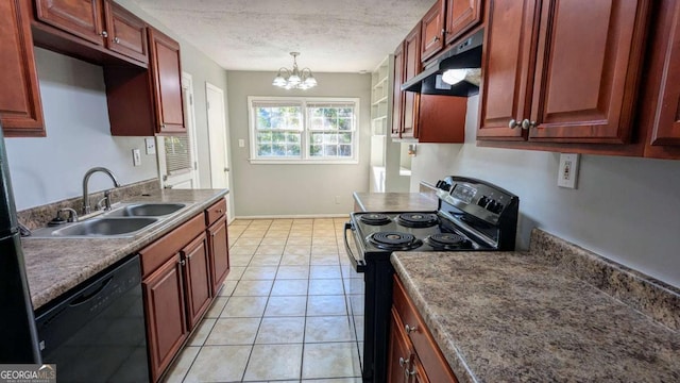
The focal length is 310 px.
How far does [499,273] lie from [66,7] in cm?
215

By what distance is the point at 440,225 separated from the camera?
1.79 m

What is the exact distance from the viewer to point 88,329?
44.8 inches

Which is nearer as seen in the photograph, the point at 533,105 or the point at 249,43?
the point at 533,105

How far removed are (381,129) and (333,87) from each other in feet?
3.83

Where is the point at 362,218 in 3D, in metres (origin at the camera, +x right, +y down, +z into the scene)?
(0.14, 0.16, 1.89)

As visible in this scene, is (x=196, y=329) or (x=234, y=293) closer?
(x=196, y=329)

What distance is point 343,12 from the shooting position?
8.41ft

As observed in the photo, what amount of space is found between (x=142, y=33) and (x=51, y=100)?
69 cm

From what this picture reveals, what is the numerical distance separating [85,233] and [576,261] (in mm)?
2329

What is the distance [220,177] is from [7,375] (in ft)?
13.0

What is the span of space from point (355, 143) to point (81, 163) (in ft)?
12.4

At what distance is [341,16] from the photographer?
2652 mm

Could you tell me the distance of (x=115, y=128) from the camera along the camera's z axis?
221cm

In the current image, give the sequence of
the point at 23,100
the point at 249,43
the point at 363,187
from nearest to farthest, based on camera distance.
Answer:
the point at 23,100 → the point at 249,43 → the point at 363,187

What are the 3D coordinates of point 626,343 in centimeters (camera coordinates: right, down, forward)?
(68, 36, 74)

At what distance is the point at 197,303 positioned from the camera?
2.11 m

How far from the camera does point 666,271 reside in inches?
33.3

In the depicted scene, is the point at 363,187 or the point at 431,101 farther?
the point at 363,187

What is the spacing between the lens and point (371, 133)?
16.9 ft

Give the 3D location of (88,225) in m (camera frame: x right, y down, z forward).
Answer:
(-1.42, 0.19, 1.76)

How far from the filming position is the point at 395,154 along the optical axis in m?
4.07

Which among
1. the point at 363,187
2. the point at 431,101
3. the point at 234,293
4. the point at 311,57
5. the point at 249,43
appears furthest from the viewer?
the point at 363,187
